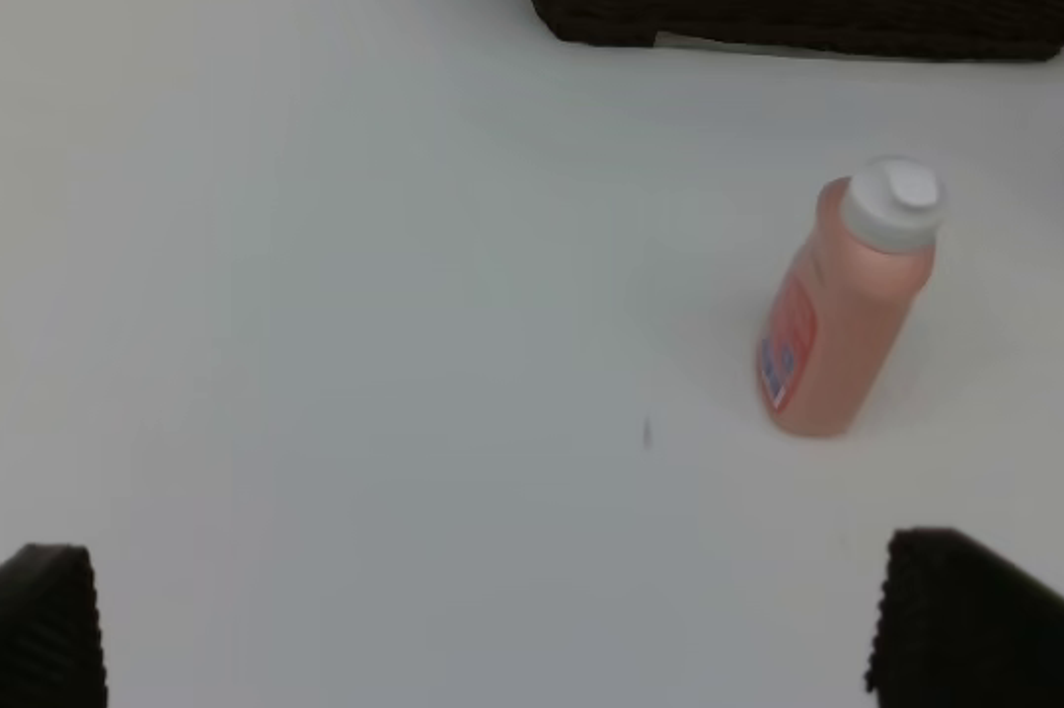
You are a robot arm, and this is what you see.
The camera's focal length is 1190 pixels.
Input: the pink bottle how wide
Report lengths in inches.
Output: 1.5 inches wide.
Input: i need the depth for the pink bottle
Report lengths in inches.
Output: Close to 13.9 inches.
